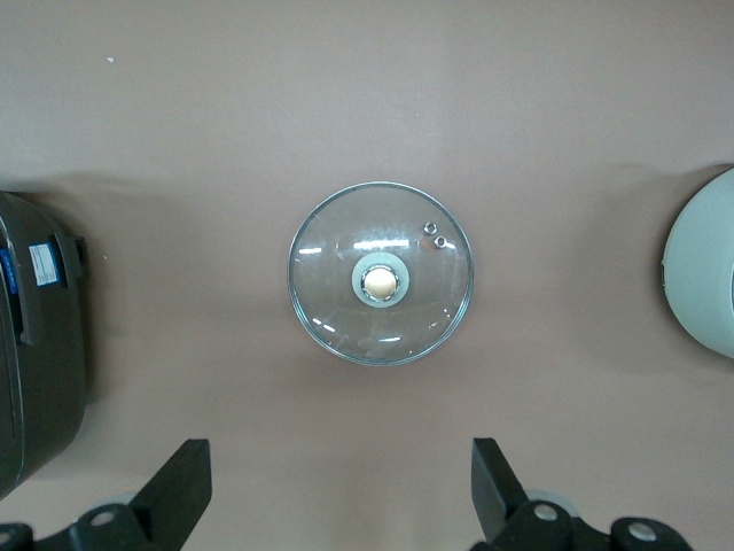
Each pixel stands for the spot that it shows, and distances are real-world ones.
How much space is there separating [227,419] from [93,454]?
0.207m

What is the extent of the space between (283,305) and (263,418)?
0.538 ft

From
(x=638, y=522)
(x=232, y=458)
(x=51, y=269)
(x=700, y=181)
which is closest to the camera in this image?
(x=638, y=522)

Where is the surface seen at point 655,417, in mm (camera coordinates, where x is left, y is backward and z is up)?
(-389, -601, -187)

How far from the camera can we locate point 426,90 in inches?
21.19

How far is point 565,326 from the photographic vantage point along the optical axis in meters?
0.583

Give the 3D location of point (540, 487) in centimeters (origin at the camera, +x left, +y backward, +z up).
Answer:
(-24.0, -62.3, -29.2)

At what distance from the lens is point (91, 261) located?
0.585 metres

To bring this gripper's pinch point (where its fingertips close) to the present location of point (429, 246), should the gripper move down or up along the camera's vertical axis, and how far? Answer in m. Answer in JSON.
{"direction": "up", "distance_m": 0.106}

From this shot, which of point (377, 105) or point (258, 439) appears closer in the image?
point (377, 105)

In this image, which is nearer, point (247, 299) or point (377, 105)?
point (377, 105)

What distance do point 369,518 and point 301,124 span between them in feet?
1.806

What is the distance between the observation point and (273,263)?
0.579 m

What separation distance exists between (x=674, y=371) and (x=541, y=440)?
19.9 centimetres

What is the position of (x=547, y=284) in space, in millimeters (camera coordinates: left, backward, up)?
(-229, -575, -5)

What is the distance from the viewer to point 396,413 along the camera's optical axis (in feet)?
2.001

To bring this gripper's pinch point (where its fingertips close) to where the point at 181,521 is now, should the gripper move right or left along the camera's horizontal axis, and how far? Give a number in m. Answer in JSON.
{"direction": "left", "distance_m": 0.046}

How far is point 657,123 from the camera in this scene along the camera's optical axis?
21.18 inches

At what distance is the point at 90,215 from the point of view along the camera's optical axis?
57.5 cm

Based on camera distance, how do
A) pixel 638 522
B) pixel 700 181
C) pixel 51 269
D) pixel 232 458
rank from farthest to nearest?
pixel 232 458 > pixel 700 181 > pixel 51 269 > pixel 638 522

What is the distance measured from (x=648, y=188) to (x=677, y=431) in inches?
13.12

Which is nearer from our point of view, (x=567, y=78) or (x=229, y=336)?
(x=567, y=78)

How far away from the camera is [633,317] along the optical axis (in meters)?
0.579

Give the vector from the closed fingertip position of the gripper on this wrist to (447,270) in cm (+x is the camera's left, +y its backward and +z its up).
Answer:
(-11.0, -41.0, 7.5)

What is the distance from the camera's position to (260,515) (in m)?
0.643

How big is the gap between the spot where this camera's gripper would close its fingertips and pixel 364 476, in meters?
0.511

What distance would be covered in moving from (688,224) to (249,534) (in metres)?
0.717
